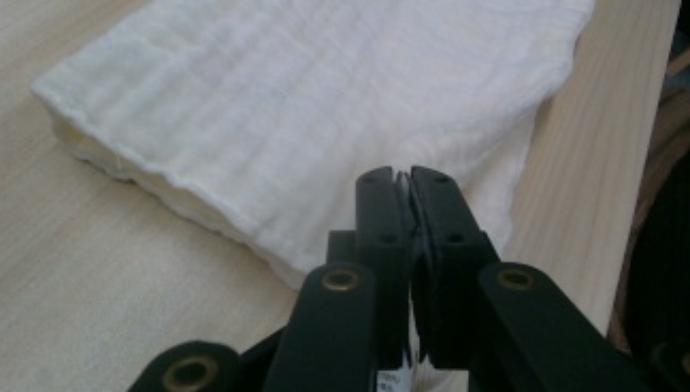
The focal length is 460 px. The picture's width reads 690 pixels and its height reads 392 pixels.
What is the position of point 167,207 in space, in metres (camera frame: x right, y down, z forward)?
(-0.047, 0.003, 0.124)

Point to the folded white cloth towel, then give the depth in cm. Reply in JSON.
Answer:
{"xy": [333, 82], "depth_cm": 15.2}

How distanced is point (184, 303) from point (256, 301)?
1.7cm

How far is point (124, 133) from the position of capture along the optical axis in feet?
0.402

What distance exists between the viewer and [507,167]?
158mm

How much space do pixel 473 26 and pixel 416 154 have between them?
78 millimetres

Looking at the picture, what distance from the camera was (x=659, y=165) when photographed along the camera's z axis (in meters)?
0.278

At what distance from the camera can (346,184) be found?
126mm

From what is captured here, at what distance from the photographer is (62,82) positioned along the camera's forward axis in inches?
4.75

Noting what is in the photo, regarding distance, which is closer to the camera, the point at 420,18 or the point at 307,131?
the point at 307,131

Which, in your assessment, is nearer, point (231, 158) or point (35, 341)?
point (35, 341)

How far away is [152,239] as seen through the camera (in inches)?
4.70

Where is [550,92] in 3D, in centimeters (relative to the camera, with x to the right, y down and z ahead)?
(7.7, -3.9, 16.9)

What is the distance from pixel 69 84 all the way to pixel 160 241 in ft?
0.156

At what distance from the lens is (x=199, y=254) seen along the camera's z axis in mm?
121

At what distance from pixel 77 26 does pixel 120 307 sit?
0.300 ft

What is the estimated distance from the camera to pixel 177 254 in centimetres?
11.9

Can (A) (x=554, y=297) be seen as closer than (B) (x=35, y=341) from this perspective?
Yes
